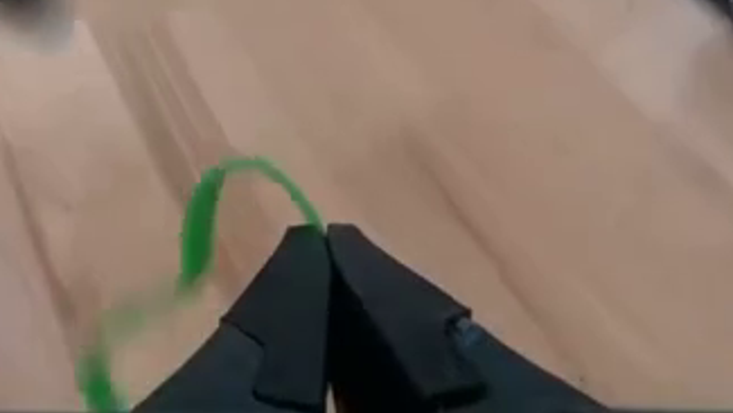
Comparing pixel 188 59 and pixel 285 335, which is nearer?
pixel 285 335

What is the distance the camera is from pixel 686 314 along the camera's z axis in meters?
0.203

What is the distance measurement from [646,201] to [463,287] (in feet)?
0.189

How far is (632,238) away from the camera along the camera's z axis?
214mm

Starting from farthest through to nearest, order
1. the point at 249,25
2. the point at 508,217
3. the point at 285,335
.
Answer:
the point at 249,25 > the point at 508,217 > the point at 285,335

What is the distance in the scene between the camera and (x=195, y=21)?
10.60 inches

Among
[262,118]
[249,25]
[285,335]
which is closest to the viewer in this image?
[285,335]

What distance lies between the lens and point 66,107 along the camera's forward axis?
0.835 ft

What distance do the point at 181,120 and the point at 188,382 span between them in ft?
0.644

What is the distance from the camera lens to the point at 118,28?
0.891 ft

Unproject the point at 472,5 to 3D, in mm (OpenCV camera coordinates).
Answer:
(37, -71, 261)

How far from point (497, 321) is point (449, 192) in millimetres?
41

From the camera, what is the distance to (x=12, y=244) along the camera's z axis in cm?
22.8

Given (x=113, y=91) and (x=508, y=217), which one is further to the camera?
(x=113, y=91)

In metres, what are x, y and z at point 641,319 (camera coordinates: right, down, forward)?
(0.070, 0.029, 0.203)

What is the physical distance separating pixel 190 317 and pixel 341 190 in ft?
0.195

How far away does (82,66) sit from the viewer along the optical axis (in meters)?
0.263

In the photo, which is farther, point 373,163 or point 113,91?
point 113,91

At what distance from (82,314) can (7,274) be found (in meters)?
0.032

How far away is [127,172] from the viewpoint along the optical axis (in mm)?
238

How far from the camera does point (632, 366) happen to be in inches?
7.78

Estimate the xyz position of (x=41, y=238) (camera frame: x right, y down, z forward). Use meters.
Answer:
(-0.106, 0.011, 0.228)

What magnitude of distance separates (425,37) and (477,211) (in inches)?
2.76
